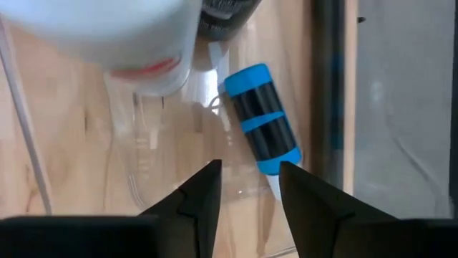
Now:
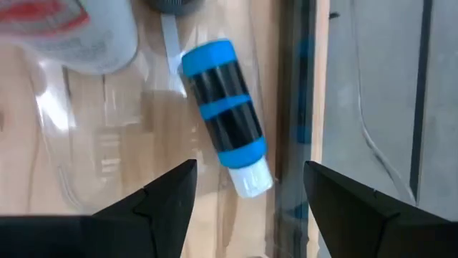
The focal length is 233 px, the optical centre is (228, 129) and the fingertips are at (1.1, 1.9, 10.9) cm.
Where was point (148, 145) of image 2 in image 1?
[198, 151]
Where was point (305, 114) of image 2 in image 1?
[338, 122]
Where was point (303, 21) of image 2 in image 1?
[333, 41]
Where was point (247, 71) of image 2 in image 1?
[282, 87]
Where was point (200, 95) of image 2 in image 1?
[242, 113]
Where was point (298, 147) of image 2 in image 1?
[332, 154]
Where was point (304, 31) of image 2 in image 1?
[335, 50]
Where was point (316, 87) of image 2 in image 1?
[348, 96]
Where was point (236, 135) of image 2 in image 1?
[273, 146]
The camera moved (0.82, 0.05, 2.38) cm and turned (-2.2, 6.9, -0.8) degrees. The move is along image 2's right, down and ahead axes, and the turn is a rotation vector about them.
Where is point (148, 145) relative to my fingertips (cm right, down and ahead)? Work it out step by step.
Same point in image 1: (198, 151)
Lens distortion: small
With the camera's turn undone = (198, 151) rotated by (2.2, -6.9, 0.8) degrees = (169, 142)
Disparity in x = 169 - 148 = 21 px
Pixels from centre = 169 - 228 = -59 px
Depth = (focal length * move right - pixels from centre * move ahead) / disparity = (233 * 0.82 - (-59) * 2.38) / 21 = (191.06 - (-140.42)) / 21 = 331.48 / 21 = 15.8 cm
Right of the camera = (x - centre x) * depth / focal length = (148 - 228) * 15.8 / 233 = -5.4 cm
Down from the camera = (y - centre y) * depth / focal length = (145 - 129) * 15.8 / 233 = 1.1 cm
From the fingertips = (right, down, depth) - fingertips = (-5.4, 1.1, 15.8) - (1.1, 1.9, 10.9) = (-6.5, -0.8, 4.9) cm
Would closing now pinch that exact spot? no
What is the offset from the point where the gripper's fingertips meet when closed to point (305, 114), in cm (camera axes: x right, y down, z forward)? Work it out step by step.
Same point in image 1: (338, 122)
Lens distortion: small
With the camera's turn undone = (338, 122) rotated by (2.2, -6.9, 0.8) degrees = (306, 115)
Disparity in x = 306 - 305 = 1 px, too small to triangulate
Depth by eye: about 17.9 cm
Right of the camera = (x - centre x) * depth / focal length = (305 - 228) * 17.9 / 233 = 5.9 cm
Down from the camera = (y - centre y) * depth / focal length = (114 - 129) * 17.9 / 233 = -1.2 cm
From the fingertips = (right, down, depth) - fingertips = (5.9, -1.2, 17.9) - (1.1, 1.9, 10.9) = (4.8, -3.1, 7.0) cm
Would closing now pinch that exact spot? no
